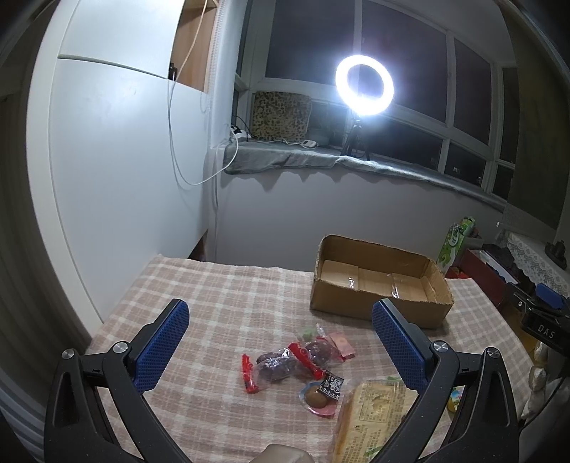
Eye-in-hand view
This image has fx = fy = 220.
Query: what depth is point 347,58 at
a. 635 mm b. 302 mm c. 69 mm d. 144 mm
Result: a
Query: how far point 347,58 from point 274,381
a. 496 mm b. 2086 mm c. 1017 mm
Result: c
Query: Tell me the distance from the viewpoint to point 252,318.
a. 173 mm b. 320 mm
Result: b
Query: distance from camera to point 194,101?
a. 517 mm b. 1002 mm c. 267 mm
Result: a
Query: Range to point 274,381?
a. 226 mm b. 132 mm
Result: a
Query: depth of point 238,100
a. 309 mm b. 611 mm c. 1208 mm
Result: c
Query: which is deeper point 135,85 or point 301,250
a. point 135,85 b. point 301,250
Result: b
